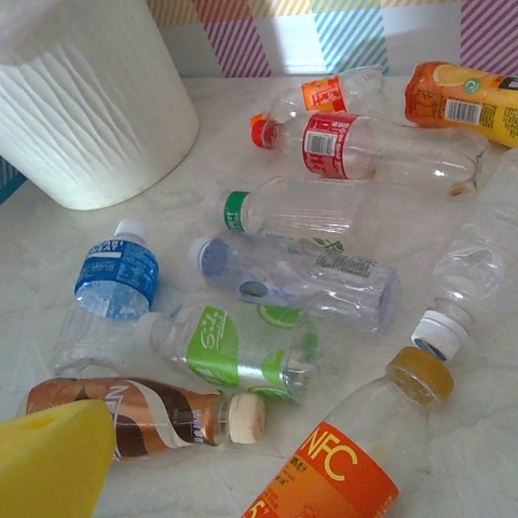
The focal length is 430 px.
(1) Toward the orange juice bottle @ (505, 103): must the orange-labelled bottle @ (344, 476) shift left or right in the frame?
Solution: Right.
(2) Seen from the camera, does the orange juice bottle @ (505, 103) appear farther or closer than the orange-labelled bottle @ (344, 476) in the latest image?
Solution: Farther.
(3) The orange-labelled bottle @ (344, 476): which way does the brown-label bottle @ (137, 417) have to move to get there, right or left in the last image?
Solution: Right.
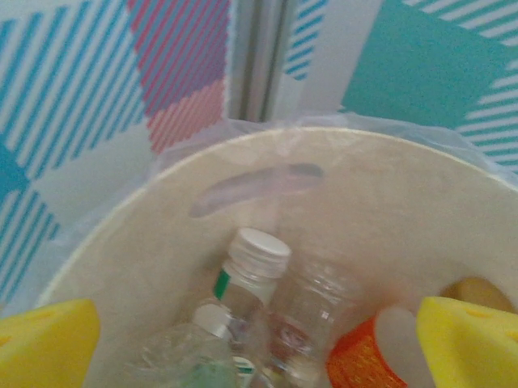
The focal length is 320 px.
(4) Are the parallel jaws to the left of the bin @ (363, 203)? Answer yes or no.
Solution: Yes.
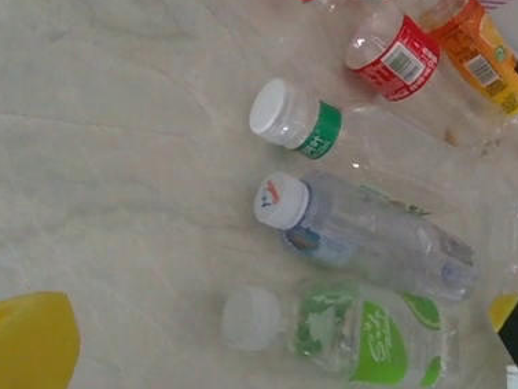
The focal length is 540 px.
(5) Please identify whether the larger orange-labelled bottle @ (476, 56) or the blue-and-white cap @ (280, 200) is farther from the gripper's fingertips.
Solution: The larger orange-labelled bottle.
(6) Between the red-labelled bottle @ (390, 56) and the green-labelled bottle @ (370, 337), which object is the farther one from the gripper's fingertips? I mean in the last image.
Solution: The red-labelled bottle.
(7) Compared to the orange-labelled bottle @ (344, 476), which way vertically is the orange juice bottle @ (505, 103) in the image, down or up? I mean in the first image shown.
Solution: Up.
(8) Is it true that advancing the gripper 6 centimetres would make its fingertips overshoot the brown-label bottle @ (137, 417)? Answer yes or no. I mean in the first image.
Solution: No.
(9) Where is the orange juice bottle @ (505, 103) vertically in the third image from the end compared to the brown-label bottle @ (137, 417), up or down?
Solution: Up.
